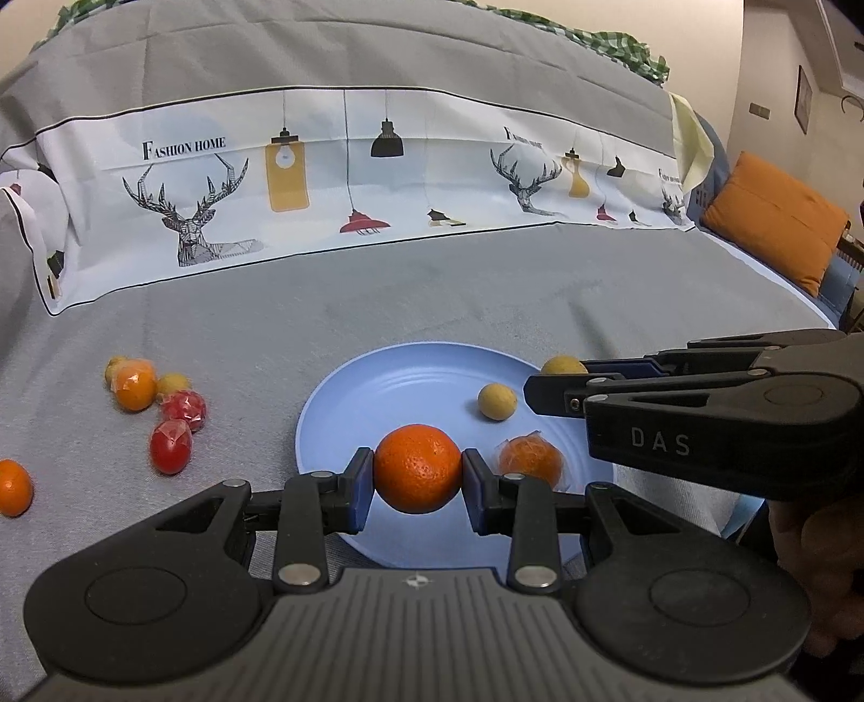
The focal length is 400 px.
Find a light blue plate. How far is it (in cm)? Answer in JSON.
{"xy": [430, 383], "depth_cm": 30.8}
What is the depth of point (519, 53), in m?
0.625
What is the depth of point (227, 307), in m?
0.376
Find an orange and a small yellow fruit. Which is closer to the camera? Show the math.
Orange: at (418, 461), depth ≈ 13.7 cm
Small yellow fruit: at (496, 400), depth ≈ 27.9 cm
Comparison: 13.7 < 27.9
Closer: orange
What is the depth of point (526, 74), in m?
0.647
